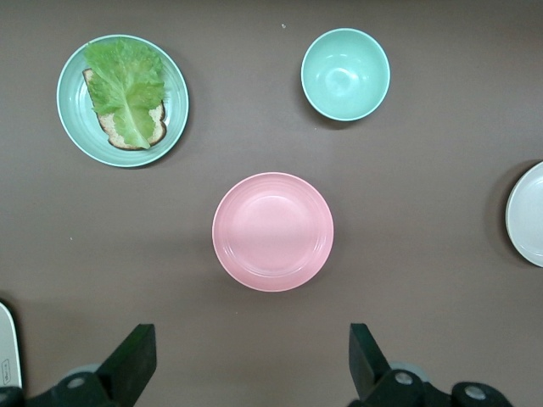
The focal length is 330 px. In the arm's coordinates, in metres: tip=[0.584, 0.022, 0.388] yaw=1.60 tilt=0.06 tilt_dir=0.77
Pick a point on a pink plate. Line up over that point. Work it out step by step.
Pink plate: pixel (272, 222)
Where the gripper would land: (259, 213)
Offset right in the picture ≈ 0.023 m
Offset up in the picture ≈ -0.016 m
Picture right, in the arm's axes = (cos(yaw), sin(yaw)) = (cos(1.60), sin(1.60)) = (-0.029, 1.000)
Picture up, in the arm's axes = (-sin(yaw), cos(yaw)) = (-1.000, -0.029)
Move = offset right × picture right + offset up × picture up = 0.023 × (-0.029, 1.000) + (-0.016) × (-1.000, -0.029) = (0.015, 0.023) m
Target = tip + move = (0.584, 0.022) + (0.015, 0.023) = (0.599, 0.045) m
Length of the move = √(0.015² + 0.023²) = 0.027 m
Already lined up (within 0.02 m)? 0.027 ≥ 0.02, so no
